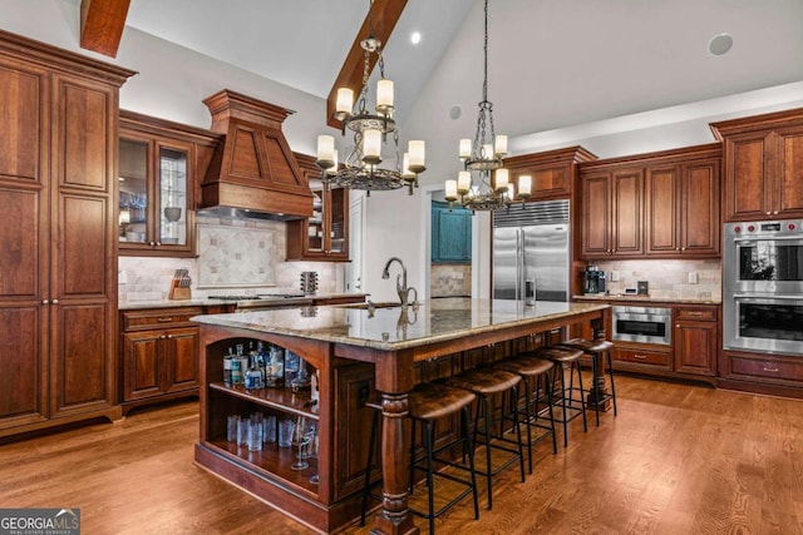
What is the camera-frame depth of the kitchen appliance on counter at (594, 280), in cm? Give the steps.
Opposite edges: (594, 265), (594, 294)
Physical size across the line of sight ≈ 38.2 cm
Apparent size = 294 - 265 = 29 px
Focal length ≈ 470 px
Depth = focal length × physical size / apparent size = 470 × 38.2 / 29 = 619.1 cm
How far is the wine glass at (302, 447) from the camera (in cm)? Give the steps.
Opposite edges: (306, 418), (299, 471)
Physical size across the line of sight ≈ 30.0 cm
Apparent size = √((306 - 299)² + (471 - 418)²) = 53 px
Depth = focal length × physical size / apparent size = 470 × 30.0 / 53 = 266.0 cm
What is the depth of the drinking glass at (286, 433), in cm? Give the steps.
Opposite edges: (287, 419), (285, 447)
Physical size across the line of sight ≈ 17.2 cm
Apparent size = √((287 - 285)² + (447 - 419)²) = 28 px
Depth = focal length × physical size / apparent size = 470 × 17.2 / 28 = 288.7 cm
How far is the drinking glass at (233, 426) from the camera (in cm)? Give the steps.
Opposite edges: (233, 414), (230, 442)
Physical size across the line of sight ≈ 16.9 cm
Apparent size = √((233 - 230)² + (442 - 414)²) = 28 px
Depth = focal length × physical size / apparent size = 470 × 16.9 / 28 = 283.7 cm
